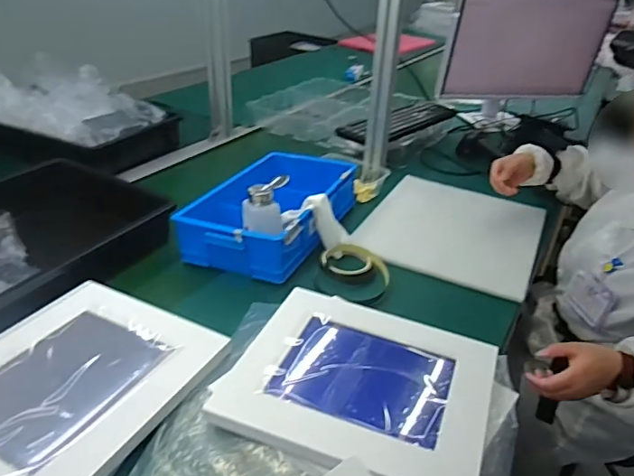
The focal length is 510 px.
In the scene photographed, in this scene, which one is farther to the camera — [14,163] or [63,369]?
[14,163]

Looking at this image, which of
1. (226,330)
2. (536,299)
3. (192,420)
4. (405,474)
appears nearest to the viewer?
(405,474)

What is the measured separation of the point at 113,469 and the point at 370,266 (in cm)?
49.0

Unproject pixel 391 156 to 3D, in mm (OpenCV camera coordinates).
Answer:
(181, -193, 1222)

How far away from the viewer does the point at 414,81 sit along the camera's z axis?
1588 millimetres

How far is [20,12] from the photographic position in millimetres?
1244

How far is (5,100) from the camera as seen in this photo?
1.122m

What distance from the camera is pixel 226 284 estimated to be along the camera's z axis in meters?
0.805

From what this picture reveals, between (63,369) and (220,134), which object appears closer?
(63,369)

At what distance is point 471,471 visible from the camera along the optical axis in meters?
0.494

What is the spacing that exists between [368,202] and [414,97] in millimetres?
626

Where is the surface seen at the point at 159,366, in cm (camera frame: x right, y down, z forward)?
(-19.1, 15.8, 62.7)

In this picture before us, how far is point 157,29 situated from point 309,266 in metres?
0.912

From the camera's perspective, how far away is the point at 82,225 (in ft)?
3.353

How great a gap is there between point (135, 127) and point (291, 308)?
677 millimetres

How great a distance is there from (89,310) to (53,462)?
0.233 m

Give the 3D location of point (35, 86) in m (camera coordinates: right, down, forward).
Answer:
(-0.675, -0.362, 1.308)

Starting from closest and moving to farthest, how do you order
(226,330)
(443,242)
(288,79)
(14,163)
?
(226,330)
(443,242)
(14,163)
(288,79)

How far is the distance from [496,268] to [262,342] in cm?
43.4

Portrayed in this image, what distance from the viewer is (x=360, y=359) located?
61.8 cm

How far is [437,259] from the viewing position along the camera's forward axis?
898mm

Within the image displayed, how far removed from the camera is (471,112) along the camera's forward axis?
5.055 feet

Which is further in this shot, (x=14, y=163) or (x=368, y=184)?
(x=14, y=163)
